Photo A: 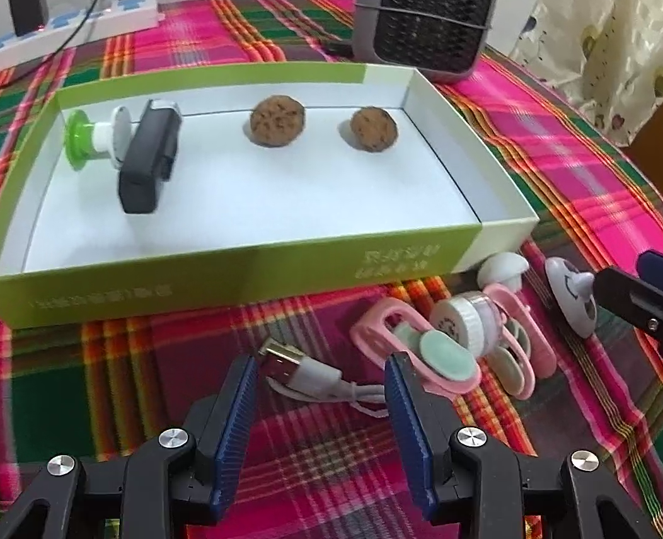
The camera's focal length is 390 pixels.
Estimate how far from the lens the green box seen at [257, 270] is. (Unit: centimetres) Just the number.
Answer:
13.5
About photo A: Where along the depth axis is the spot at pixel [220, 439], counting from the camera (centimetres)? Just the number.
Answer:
7.9
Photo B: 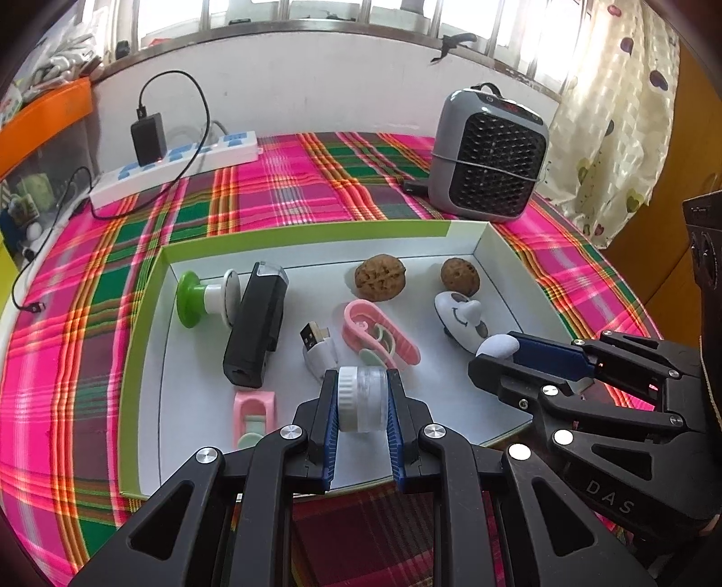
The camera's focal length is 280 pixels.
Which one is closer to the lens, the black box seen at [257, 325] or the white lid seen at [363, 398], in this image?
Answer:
white lid
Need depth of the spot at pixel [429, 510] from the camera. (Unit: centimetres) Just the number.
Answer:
10.4
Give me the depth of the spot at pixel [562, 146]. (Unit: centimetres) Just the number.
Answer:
49.7
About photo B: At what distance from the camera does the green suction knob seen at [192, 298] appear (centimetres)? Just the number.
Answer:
13.2
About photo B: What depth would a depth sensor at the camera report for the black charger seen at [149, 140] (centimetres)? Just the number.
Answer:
22.7
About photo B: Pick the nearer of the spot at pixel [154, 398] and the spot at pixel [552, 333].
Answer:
spot at pixel [154, 398]
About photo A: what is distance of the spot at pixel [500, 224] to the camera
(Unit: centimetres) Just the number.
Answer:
15.3
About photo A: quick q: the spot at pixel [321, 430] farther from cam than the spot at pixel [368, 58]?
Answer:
No
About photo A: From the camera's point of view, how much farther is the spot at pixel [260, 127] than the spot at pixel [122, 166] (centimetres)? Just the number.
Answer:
4.7
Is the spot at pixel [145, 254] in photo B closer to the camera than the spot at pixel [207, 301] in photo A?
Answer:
No
